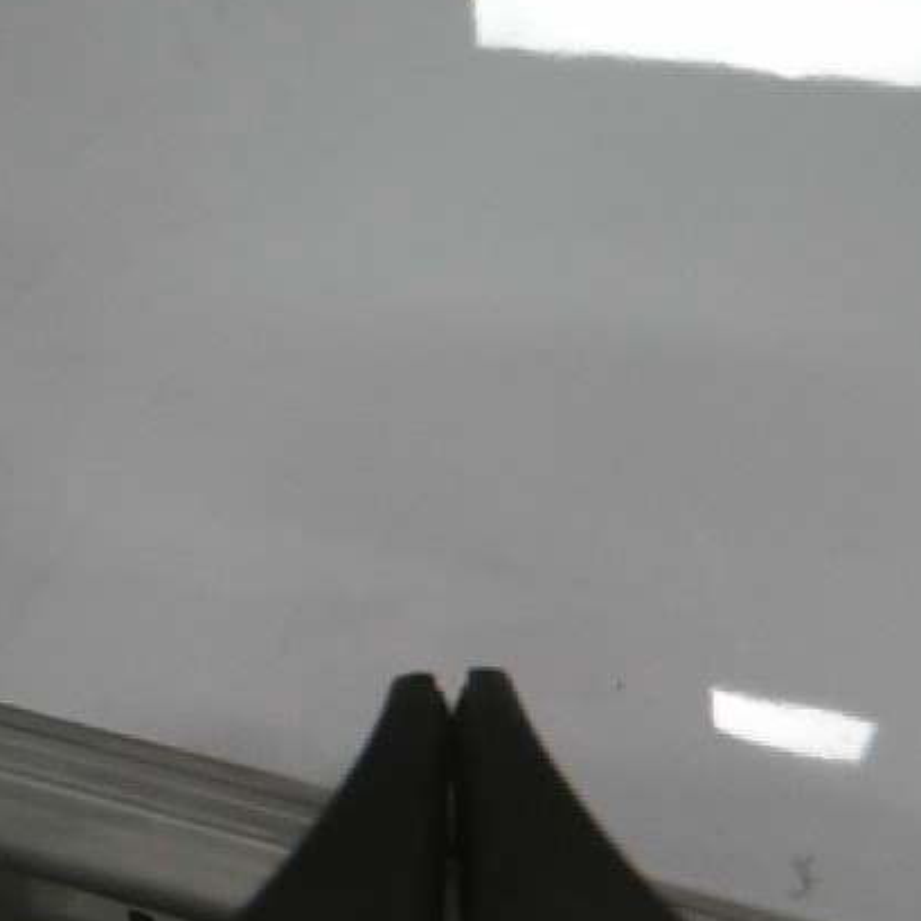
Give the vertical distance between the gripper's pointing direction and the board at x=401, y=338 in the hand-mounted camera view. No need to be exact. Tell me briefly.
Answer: Approximately 1 inch up.
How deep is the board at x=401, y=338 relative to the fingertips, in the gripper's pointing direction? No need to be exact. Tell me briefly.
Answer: About 2 inches, forward only.
